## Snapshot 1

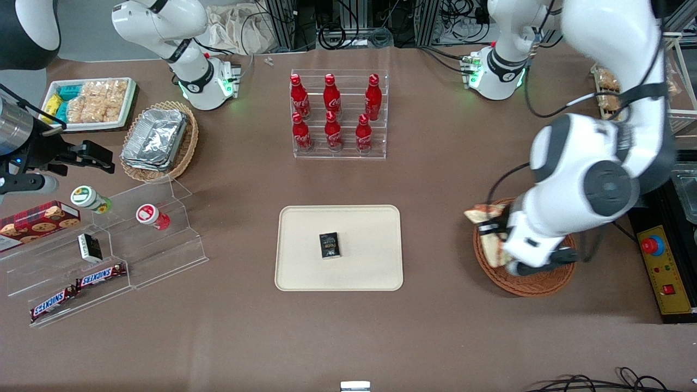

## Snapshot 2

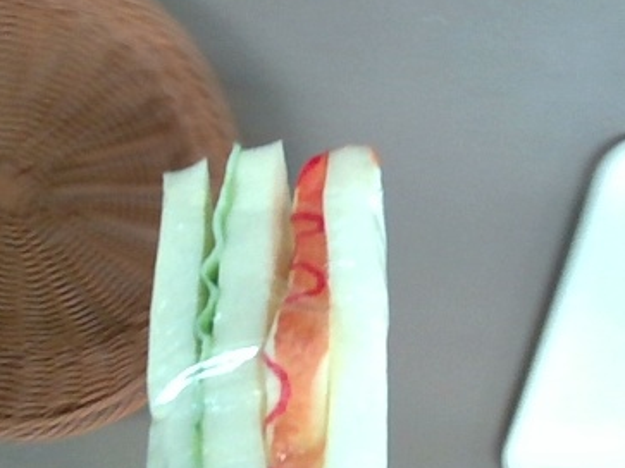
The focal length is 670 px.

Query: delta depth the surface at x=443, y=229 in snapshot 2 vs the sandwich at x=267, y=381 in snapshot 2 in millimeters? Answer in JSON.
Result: {"value_mm": 322}
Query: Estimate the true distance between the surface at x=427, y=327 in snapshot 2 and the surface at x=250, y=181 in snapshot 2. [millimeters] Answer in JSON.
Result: {"value_mm": 337}
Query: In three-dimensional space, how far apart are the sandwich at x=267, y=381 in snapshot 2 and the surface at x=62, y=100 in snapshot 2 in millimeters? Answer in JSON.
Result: {"value_mm": 347}
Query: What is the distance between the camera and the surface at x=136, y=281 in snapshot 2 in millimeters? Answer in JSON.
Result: {"value_mm": 430}
